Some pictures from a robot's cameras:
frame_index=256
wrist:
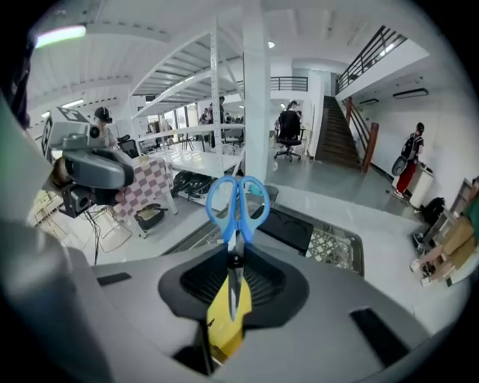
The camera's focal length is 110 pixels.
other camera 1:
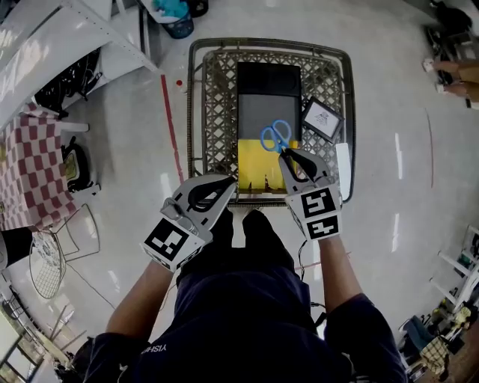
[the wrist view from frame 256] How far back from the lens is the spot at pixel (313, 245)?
35.2 cm
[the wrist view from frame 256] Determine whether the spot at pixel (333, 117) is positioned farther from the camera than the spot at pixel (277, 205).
yep
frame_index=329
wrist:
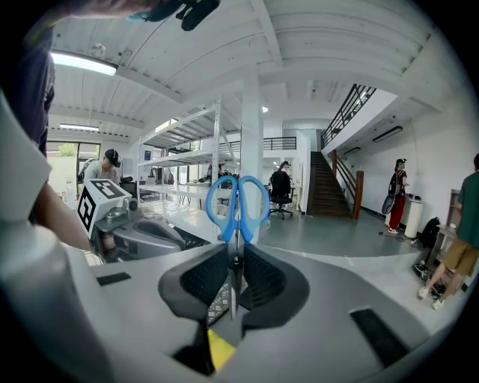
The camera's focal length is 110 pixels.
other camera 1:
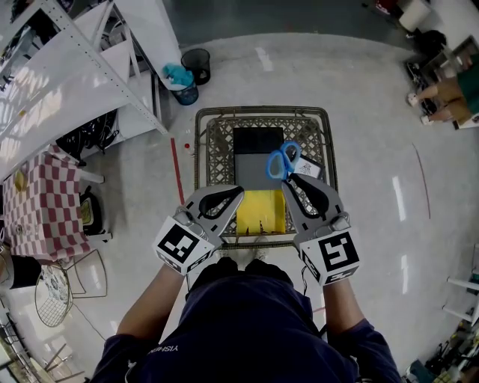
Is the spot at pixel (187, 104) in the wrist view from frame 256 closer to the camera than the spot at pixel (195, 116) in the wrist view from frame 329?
nope
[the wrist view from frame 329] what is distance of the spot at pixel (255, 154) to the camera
128.0 cm
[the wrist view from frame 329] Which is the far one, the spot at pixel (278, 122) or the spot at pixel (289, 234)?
the spot at pixel (278, 122)
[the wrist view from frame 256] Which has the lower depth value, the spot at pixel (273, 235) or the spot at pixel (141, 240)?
the spot at pixel (273, 235)
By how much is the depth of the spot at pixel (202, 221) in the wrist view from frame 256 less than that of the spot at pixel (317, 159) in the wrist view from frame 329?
353.9 cm
